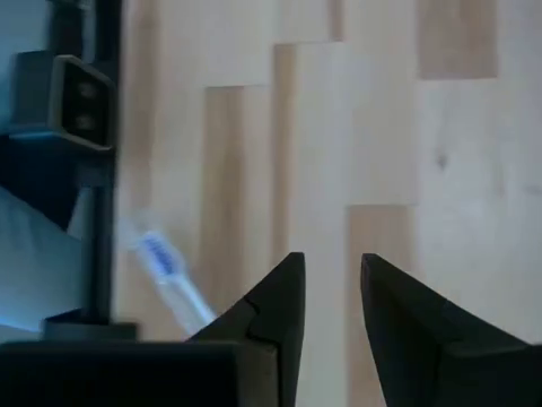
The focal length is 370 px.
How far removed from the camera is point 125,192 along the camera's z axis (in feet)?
0.759

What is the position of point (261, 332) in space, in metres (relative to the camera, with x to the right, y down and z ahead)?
(-0.001, 0.021, 0.061)

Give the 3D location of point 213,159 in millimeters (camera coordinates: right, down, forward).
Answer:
(-34, -26, 224)

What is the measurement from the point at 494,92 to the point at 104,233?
0.810 feet

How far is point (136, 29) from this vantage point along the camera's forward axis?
23.9cm

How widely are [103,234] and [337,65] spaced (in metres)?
0.176

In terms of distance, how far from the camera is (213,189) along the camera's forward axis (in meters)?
0.223

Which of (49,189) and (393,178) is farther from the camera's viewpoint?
(49,189)

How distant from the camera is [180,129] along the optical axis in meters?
0.229

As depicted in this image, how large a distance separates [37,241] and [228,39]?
431 mm

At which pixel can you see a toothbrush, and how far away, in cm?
(172, 275), 22.2 cm

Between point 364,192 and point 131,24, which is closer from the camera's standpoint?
point 364,192

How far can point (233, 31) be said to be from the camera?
229 millimetres

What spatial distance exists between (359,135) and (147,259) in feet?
0.482

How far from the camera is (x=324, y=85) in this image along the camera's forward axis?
0.714 ft

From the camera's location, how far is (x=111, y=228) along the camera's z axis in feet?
0.759

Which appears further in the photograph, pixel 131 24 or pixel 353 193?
pixel 131 24

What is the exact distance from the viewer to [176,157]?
0.748 feet
